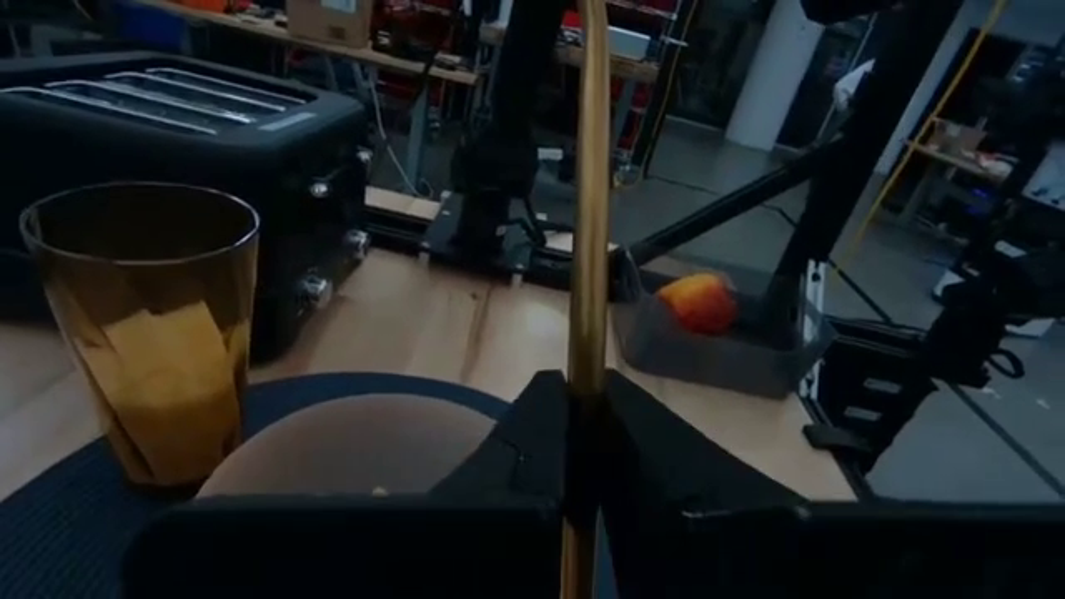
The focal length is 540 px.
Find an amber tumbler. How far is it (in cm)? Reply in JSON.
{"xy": [142, 335], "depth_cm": 23.9}
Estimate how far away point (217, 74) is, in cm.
50.1
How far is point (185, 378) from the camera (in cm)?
26.5
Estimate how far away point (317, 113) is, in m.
0.44
